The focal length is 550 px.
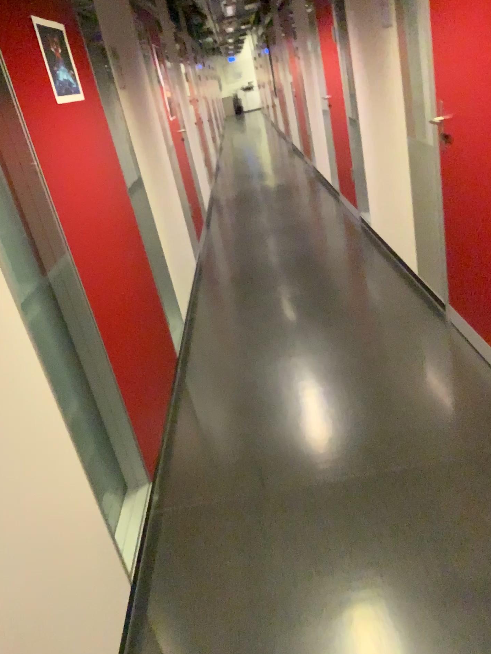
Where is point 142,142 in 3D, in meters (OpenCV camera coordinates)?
(-0.66, -1.19, 3.54)

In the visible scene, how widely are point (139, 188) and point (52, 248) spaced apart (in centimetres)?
151

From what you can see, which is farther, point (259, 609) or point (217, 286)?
point (217, 286)

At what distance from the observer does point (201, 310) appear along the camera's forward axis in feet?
12.7

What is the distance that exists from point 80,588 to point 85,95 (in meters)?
1.90

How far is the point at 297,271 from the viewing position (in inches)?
166

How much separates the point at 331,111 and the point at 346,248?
128 centimetres

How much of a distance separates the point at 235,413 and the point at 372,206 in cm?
222

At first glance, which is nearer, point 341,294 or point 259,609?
point 259,609

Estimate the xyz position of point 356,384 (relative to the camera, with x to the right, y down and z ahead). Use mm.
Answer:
(527, 273, 2615)

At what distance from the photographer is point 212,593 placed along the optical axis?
5.63 ft

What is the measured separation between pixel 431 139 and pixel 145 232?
5.14 feet

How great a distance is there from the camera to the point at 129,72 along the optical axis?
3565 mm

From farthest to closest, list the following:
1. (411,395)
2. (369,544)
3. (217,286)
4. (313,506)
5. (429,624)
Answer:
(217,286) → (411,395) → (313,506) → (369,544) → (429,624)

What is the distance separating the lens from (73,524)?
1404mm

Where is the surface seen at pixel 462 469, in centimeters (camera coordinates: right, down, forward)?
(77, 51, 197)

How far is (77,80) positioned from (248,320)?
1.76m

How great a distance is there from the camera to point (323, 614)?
157cm

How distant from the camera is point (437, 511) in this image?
183 cm

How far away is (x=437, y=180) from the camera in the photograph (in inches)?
103

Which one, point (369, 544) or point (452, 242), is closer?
point (369, 544)

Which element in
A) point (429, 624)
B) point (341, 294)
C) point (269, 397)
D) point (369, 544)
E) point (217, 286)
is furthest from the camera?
point (217, 286)

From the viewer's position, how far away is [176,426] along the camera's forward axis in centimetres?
261
